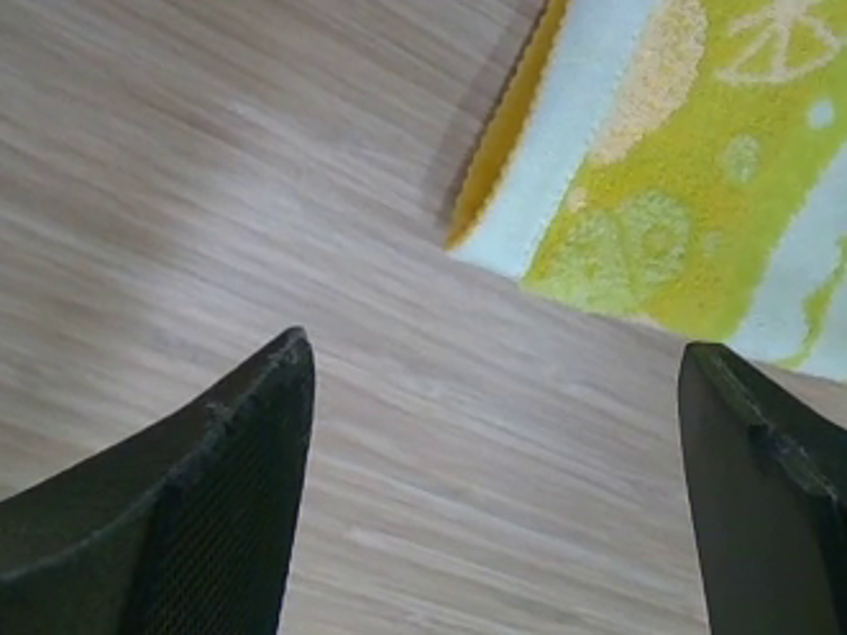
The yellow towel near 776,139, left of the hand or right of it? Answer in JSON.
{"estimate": "right"}
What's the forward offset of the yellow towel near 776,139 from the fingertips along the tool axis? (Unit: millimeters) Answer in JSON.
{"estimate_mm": 109}
